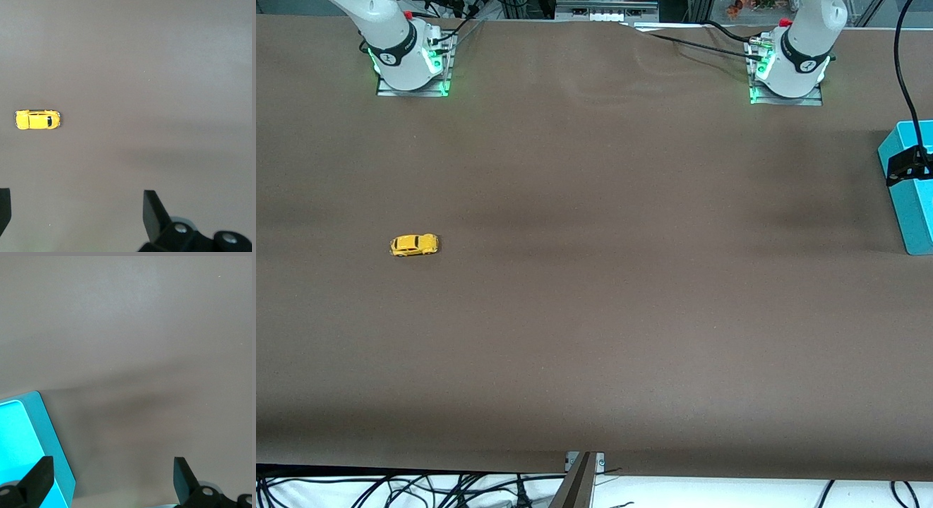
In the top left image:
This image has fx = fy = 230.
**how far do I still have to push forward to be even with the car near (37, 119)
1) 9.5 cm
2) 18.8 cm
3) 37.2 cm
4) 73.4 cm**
3) 37.2 cm

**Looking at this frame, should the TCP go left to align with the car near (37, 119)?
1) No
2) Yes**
2) Yes

